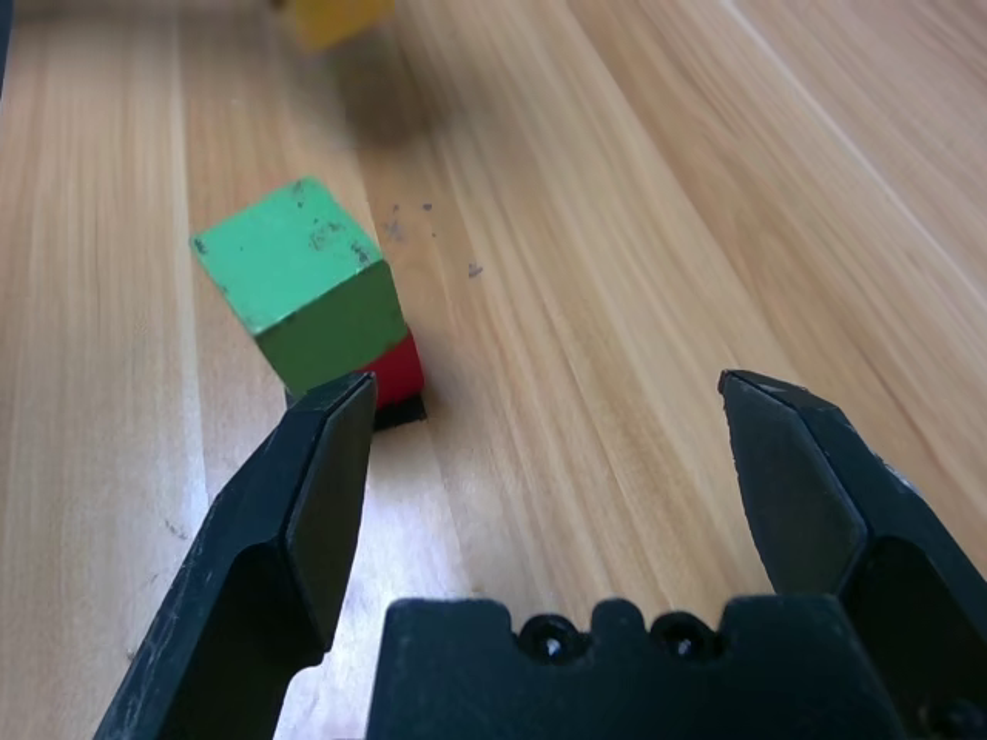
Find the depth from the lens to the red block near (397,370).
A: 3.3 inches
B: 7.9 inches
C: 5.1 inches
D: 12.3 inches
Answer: B
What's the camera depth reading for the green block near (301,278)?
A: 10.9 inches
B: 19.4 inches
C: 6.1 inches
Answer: C
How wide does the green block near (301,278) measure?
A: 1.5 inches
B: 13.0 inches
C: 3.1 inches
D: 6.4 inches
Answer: A
